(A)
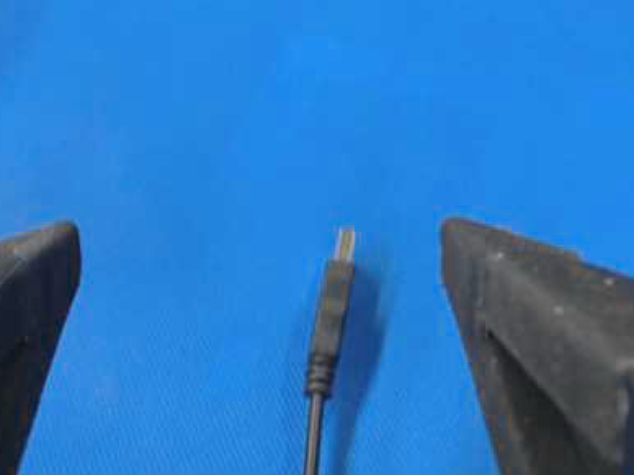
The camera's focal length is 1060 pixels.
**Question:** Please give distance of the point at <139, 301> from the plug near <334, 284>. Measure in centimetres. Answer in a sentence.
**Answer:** The point at <139, 301> and the plug near <334, 284> sit about 5.3 cm from each other.

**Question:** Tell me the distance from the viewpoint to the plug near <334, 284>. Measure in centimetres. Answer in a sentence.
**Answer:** Relative to the camera, the plug near <334, 284> sits at a depth of 27.5 cm.

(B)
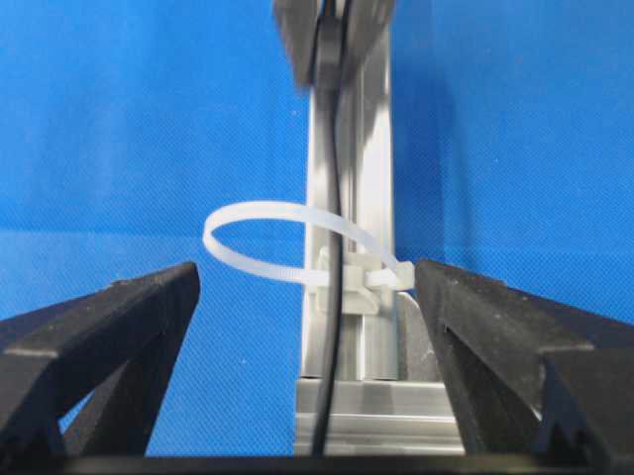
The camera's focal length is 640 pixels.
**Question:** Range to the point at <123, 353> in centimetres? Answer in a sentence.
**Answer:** From the lens, the point at <123, 353> is about 10.8 cm away.

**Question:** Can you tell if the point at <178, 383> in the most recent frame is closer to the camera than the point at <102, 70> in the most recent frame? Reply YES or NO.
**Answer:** YES

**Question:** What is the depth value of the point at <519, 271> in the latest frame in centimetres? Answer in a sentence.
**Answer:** The scene depth at the point at <519, 271> in the latest frame is 23.9 cm.

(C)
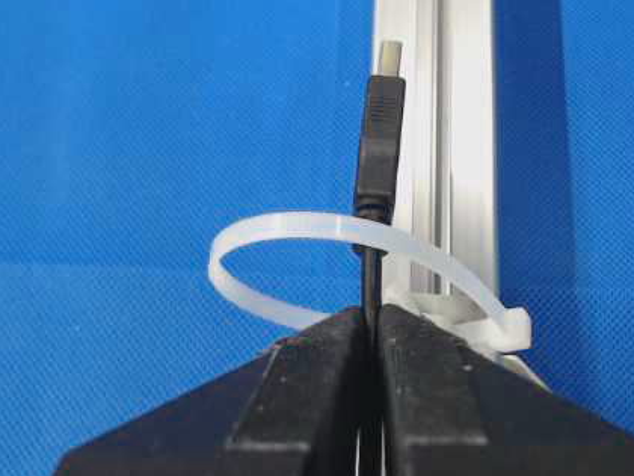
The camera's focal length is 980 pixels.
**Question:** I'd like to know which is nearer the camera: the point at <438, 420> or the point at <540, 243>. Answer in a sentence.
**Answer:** Of the point at <438, 420> and the point at <540, 243>, the camera is closer to the point at <438, 420>.

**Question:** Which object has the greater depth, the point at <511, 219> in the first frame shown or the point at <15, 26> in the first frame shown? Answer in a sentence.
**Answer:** Of the point at <511, 219> in the first frame shown and the point at <15, 26> in the first frame shown, the more distant from the viewpoint is the point at <15, 26> in the first frame shown.

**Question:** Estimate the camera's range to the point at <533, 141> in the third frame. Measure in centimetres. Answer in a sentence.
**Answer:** Looking through the camera, the point at <533, 141> in the third frame is about 26.3 cm away.

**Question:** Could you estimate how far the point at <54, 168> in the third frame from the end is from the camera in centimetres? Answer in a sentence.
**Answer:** The image puts the point at <54, 168> in the third frame from the end at a depth of 31.3 cm.

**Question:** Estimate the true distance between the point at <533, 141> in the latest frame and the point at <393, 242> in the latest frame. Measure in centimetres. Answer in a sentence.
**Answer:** The point at <533, 141> in the latest frame and the point at <393, 242> in the latest frame sit about 10.9 cm from each other.

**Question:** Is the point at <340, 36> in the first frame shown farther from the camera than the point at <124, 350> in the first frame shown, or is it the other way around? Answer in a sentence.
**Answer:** Of the point at <340, 36> in the first frame shown and the point at <124, 350> in the first frame shown, the more distant from the viewpoint is the point at <340, 36> in the first frame shown.

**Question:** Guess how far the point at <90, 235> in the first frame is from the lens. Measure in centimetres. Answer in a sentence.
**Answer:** Along the camera's viewing axis, the point at <90, 235> in the first frame is 29.7 cm out.

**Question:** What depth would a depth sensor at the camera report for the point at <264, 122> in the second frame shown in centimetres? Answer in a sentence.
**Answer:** The scene depth at the point at <264, 122> in the second frame shown is 27.0 cm.

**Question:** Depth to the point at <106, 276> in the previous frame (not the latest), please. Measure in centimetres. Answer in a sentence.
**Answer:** The camera sees the point at <106, 276> in the previous frame (not the latest) at a depth of 24.2 cm.

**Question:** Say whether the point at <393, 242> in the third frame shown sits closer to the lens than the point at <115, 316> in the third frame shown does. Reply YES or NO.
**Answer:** YES

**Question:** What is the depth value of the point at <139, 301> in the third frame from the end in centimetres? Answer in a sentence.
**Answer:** From the lens, the point at <139, 301> in the third frame from the end is about 28.3 cm away.

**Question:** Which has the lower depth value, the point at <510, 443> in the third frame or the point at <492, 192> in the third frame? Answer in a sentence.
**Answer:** The point at <510, 443> in the third frame and the point at <492, 192> in the third frame differ in depth, and the closer of them is the point at <510, 443> in the third frame.

